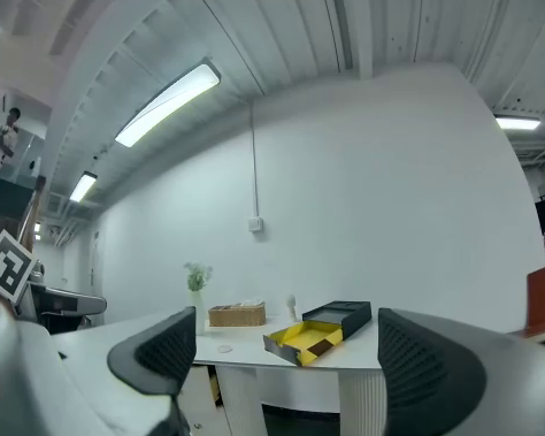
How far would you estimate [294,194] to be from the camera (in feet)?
3.533

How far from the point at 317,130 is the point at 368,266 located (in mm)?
933

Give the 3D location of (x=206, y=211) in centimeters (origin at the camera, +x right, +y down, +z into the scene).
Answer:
(-53.8, -5.9, 137.6)

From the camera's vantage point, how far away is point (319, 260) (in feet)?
3.030

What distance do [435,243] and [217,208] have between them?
1.429 meters

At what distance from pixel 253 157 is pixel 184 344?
1341 millimetres

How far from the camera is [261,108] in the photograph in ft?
4.610

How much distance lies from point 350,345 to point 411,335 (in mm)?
575

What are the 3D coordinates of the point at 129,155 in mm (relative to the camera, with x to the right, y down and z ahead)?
(-2020, -896, 2035)

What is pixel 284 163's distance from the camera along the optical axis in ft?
3.815

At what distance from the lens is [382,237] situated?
808mm

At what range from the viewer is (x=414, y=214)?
0.757m

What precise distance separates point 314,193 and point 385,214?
1.391 ft

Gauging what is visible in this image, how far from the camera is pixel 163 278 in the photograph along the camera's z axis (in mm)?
1452

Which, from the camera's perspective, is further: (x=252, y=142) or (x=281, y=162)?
(x=252, y=142)

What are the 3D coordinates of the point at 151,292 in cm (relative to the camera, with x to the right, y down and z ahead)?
(-126.7, 75.1, 151.6)

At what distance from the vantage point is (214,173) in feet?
4.724

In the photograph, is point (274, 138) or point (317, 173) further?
point (274, 138)

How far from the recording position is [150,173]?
202.4 cm

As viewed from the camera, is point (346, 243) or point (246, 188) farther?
point (246, 188)

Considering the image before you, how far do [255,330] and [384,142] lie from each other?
4.176 feet
